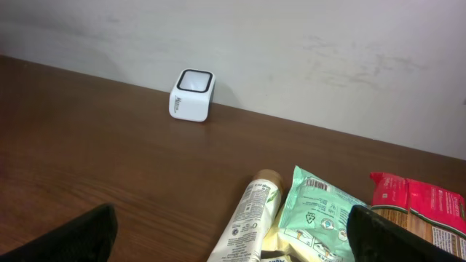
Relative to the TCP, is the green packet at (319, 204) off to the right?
Yes
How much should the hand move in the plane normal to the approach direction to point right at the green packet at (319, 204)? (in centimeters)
right by 9.4, then down by 10.6
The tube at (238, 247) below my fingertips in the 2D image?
Yes
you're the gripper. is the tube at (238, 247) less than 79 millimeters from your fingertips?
No
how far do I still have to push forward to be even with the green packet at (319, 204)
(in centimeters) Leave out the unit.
12.5
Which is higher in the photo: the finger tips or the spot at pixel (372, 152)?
The spot at pixel (372, 152)
